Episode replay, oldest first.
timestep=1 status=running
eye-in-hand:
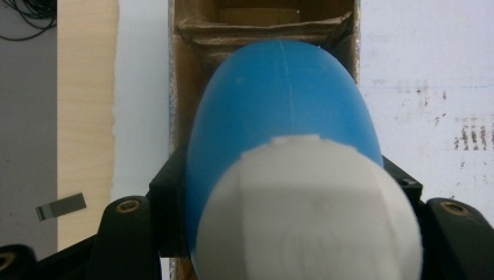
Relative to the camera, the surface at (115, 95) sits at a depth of 31.6 cm.
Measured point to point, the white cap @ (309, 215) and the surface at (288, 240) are 0.8 cm apart.
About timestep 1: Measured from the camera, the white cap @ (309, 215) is 5.9 cm away.
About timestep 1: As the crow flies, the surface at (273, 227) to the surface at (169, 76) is 11.2 cm.
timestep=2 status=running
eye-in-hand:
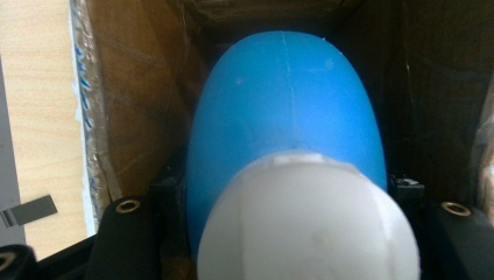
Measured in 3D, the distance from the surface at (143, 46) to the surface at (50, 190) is 25.6 cm.
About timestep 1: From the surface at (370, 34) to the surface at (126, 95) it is 31.0 cm.
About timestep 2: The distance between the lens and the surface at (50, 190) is 26.0 cm.
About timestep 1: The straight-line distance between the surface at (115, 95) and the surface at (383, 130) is 33.3 cm.
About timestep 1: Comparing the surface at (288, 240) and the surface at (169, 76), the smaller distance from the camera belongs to the surface at (288, 240).
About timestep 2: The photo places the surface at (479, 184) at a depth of 6.3 cm.
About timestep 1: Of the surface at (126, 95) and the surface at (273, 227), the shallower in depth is the surface at (273, 227).
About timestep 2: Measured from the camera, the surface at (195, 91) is 13.9 cm away.
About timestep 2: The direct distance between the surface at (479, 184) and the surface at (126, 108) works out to 9.8 cm.
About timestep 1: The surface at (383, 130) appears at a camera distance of 30.5 cm.
